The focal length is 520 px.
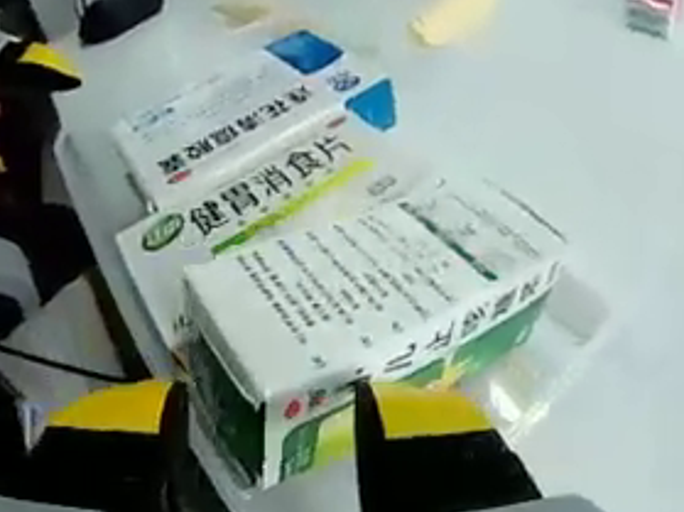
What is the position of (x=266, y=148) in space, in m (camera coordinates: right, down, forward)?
(-0.031, -0.045, 0.212)

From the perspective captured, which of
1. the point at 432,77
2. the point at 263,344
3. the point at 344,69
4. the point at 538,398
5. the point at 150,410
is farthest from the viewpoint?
the point at 432,77

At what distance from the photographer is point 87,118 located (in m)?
0.358

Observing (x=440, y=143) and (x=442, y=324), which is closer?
(x=442, y=324)

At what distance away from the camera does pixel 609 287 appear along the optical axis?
21.1 cm

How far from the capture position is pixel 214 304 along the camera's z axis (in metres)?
0.128

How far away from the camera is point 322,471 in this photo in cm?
18.4

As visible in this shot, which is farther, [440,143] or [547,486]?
[440,143]

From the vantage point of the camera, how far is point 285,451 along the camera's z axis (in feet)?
0.428

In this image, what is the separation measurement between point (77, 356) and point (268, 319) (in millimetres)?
271

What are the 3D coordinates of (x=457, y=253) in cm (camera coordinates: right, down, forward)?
(3.4, 0.0, 15.2)

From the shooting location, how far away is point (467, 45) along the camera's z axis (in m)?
0.344

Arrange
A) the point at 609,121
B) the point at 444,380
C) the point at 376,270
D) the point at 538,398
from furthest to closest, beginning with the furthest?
the point at 609,121 → the point at 538,398 → the point at 444,380 → the point at 376,270

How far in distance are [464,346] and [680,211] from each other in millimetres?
161

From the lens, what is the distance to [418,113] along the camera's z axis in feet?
0.994

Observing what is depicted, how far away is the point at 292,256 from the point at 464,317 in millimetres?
51

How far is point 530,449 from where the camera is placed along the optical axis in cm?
17.6

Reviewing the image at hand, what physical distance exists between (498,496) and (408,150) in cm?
14.9

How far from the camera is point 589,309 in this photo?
20.7 centimetres

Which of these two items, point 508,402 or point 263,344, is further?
point 508,402

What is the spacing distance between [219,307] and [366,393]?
4.3cm

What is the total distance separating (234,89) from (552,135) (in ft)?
0.585

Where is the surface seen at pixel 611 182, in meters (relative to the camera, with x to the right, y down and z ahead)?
(0.143, -0.032, 0.247)
